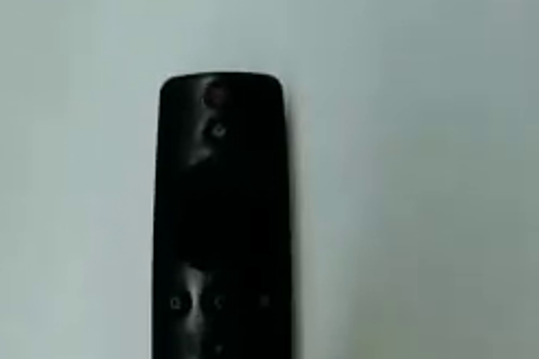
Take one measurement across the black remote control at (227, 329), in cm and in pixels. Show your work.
Physical span: about 3.5 cm
Edges: (154, 329), (290, 329)
Span in the image = 290 - 154 = 136 px
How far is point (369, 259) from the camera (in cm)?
13.3
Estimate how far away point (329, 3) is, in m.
0.156
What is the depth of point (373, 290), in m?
0.131
